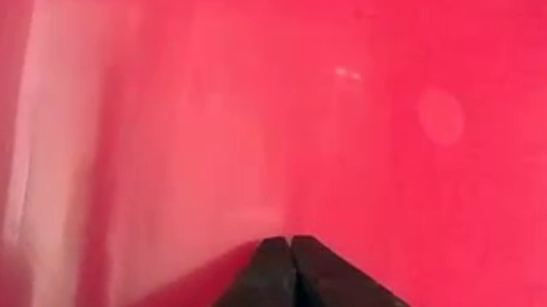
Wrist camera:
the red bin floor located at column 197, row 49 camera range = 0.108 m.
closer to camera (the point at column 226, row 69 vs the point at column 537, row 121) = The point at column 226, row 69.
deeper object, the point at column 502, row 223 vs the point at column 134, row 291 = The point at column 502, row 223.
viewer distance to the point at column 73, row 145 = 0.097 m.
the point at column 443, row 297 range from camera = 0.122 m.
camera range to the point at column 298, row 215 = 0.111 m.
